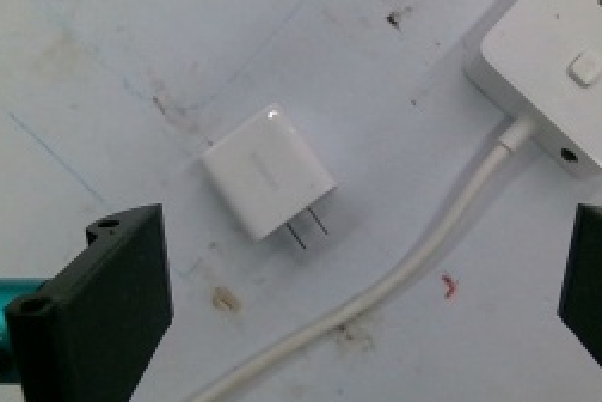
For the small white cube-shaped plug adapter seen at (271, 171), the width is 46 mm.
